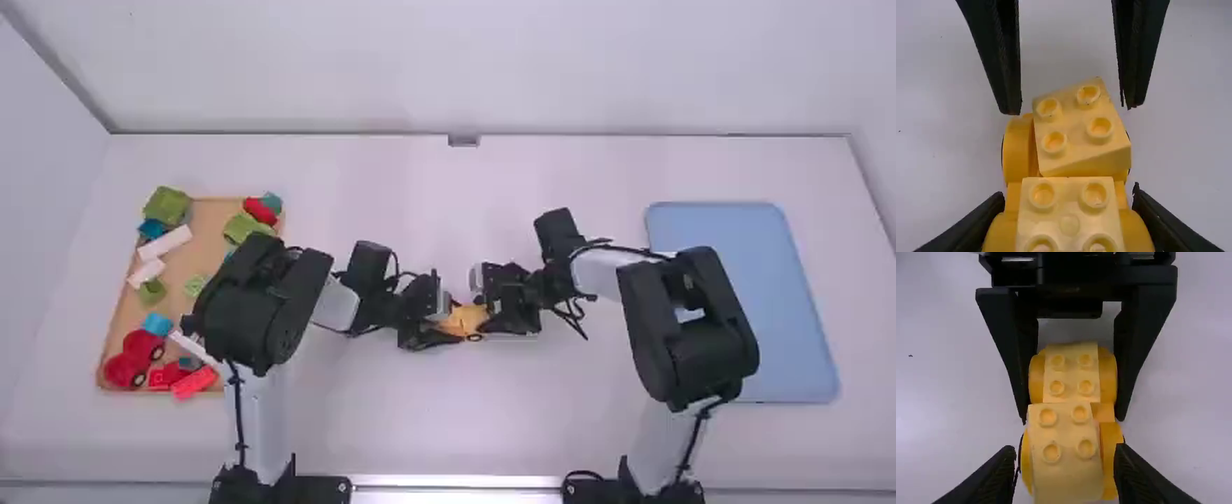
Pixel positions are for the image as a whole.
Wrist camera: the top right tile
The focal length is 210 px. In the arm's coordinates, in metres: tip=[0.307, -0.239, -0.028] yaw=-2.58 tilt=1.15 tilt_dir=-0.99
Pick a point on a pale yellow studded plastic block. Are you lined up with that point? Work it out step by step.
Pale yellow studded plastic block: pixel (1069, 202)
Spot straight below the gripper: (1069, 202)
Offset right in the image ≈ 0.001 m
Offset up in the image ≈ -0.010 m
Image right, in the arm's axes = (cos(yaw), sin(yaw)) = (cos(-2.58), sin(-2.58)) = (-0.846, -0.533)
Image up, in the arm's axes = (-sin(yaw), cos(yaw)) = (0.533, -0.846)
Move = offset right * image right + offset up * image up = 0.001 * (-0.846, -0.533) + (-0.010) * (0.533, -0.846) = (-0.006, 0.008) m
New position = tip + move = (0.307, -0.239) + (-0.006, 0.008) = (0.301, -0.231) m
Distance to move = sqrt((-0.006)^2 + 0.008^2) = 0.010 m
Lined up (within 0.02 m)? 0.010 < 0.02, so yes
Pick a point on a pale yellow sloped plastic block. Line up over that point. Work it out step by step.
Pale yellow sloped plastic block: pixel (1085, 163)
Spot straight below the gripper: (1069, 202)
Offset right in the image ≈ 0.007 m
Offset up in the image ≈ 0.003 m
Image right, in the arm's axes = (cos(yaw), sin(yaw)) = (cos(-2.58), sin(-2.58)) = (-0.846, -0.533)
Image up, in the arm's axes = (-sin(yaw), cos(yaw)) = (0.533, -0.846)
Move = offset right * image right + offset up * image up = 0.007 * (-0.846, -0.533) + 0.003 * (0.533, -0.846) = (-0.004, -0.006) m
New position = tip + move = (0.307, -0.239) + (-0.004, -0.006) = (0.303, -0.245) m
Distance to move = sqrt((-0.004)^2 + (-0.006)^2) = 0.007 m
Lined up to begin with (within 0.02 m)? 0.007 < 0.02, so yes
